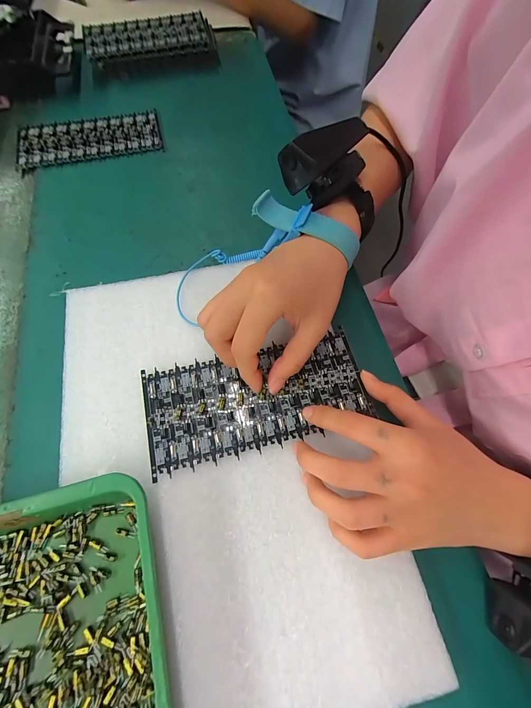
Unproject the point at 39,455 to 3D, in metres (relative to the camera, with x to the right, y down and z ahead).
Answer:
(-0.165, 0.074, 0.225)

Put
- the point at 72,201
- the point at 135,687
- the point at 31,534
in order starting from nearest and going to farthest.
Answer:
the point at 135,687
the point at 31,534
the point at 72,201

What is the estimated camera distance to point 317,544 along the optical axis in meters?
0.197

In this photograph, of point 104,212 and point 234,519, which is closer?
point 234,519

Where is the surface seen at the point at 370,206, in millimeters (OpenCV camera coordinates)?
(79, -111, 231)

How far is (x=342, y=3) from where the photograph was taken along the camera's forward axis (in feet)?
1.736

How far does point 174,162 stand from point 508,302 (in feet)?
1.180

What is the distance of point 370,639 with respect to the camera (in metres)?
0.177

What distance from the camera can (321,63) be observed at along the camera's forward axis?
59.9 centimetres

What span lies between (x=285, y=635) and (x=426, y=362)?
0.248 meters

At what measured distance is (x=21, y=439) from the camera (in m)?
0.230

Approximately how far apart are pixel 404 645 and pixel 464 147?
30.1cm

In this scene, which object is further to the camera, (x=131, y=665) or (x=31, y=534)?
(x=31, y=534)

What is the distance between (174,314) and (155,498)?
0.144 metres

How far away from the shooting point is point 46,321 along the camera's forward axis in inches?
10.65

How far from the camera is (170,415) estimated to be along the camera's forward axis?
225 mm

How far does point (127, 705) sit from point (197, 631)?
1.70 inches

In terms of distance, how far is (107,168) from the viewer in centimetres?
34.5

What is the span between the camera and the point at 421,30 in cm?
23.3

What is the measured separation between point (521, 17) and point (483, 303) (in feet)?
0.496

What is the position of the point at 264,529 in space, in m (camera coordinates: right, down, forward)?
(-0.001, 0.114, 0.199)

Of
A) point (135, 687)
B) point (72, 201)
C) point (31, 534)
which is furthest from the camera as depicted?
point (72, 201)
